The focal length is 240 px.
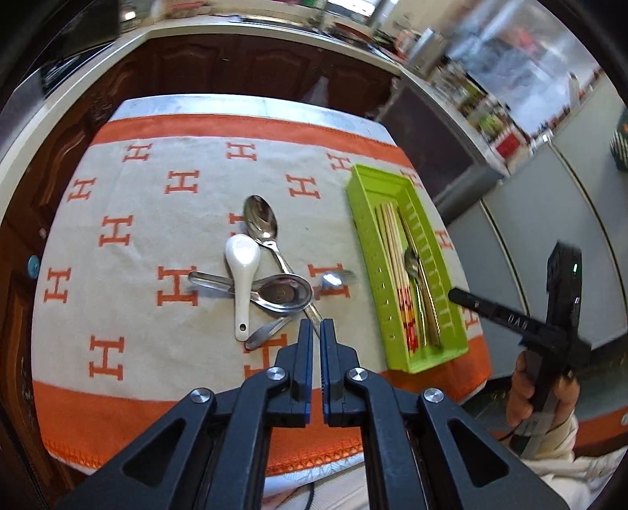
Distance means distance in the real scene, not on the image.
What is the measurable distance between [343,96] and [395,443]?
3.986 ft

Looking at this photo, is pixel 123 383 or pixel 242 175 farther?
pixel 242 175

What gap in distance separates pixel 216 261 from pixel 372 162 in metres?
0.36

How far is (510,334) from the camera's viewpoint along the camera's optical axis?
1.731 feet

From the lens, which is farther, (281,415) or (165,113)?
(165,113)

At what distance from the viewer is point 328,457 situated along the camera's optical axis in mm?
193

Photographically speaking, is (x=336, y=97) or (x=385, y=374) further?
(x=336, y=97)

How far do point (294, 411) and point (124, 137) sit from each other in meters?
0.47

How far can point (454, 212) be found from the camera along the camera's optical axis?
0.77 m

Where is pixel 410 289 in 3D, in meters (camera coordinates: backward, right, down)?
(-0.325, 0.140, 0.033)

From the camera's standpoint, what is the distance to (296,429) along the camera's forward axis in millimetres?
205

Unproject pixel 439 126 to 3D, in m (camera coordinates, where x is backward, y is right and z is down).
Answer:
(-0.710, 0.480, -0.530)

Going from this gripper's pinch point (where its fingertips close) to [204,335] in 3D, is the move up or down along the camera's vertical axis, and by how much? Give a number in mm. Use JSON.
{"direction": "down", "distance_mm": 34}

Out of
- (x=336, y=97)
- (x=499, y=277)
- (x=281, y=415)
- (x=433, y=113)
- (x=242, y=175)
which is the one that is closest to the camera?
(x=281, y=415)

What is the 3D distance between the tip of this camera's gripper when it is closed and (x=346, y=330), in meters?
0.15

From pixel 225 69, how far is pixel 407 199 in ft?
2.88

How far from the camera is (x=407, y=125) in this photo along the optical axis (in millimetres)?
855

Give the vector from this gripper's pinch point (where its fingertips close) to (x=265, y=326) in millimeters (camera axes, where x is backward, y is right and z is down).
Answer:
(-114, -49, 28)

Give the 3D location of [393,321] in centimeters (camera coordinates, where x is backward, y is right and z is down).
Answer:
(-26.1, 9.3, 6.3)

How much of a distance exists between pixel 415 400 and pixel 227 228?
10.54 inches

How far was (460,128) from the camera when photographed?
604 millimetres

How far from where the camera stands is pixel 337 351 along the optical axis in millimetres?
97

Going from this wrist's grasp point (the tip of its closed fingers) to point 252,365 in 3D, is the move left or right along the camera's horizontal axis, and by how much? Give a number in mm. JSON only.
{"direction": "left", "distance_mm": 59}

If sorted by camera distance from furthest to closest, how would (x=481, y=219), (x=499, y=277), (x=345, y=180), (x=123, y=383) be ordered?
(x=481, y=219) > (x=499, y=277) > (x=345, y=180) > (x=123, y=383)

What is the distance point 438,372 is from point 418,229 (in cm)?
22.6

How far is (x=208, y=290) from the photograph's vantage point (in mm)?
239

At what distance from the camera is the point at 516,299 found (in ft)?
1.71
